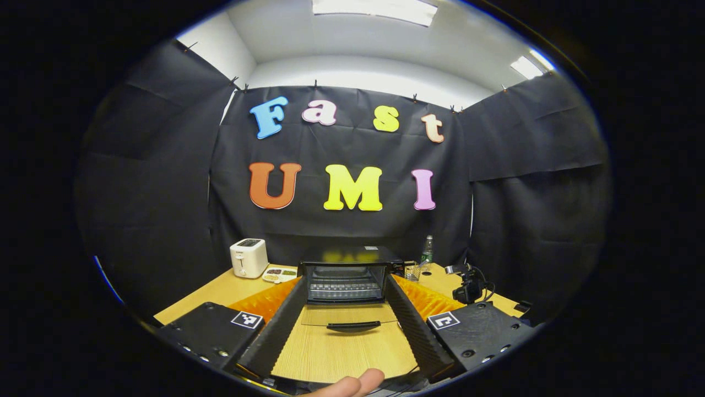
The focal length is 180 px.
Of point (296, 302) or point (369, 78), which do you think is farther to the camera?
point (369, 78)

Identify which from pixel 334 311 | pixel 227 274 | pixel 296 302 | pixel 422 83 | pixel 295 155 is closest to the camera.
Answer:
pixel 296 302

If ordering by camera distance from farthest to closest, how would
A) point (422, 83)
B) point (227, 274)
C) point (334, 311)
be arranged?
point (422, 83) > point (227, 274) > point (334, 311)

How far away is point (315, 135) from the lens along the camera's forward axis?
0.922m

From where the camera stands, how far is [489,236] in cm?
85.1

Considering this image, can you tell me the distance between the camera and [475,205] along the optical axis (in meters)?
0.955

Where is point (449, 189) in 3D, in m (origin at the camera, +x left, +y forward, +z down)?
(-0.649, 1.013, -0.100)

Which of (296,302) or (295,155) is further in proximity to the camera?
(295,155)

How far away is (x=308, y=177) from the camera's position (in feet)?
2.956

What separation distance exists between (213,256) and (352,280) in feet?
2.656

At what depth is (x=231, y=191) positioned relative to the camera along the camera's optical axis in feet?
2.652

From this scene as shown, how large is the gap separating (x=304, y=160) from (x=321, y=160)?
9.4 centimetres

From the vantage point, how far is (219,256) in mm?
775

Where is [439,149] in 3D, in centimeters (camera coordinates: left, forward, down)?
(-60.3, 103.2, -40.8)

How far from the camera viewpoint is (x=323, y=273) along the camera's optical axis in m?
0.630

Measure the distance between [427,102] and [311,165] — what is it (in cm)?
105.6

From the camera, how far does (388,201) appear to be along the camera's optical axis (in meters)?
0.962

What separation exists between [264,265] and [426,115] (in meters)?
1.444

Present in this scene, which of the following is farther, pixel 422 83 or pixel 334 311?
pixel 422 83

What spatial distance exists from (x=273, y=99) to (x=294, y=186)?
68.8cm

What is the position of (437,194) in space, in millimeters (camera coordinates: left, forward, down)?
(-549, 1014, -61)

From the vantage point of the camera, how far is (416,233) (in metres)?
0.978

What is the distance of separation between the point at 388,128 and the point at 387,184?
1.387 ft
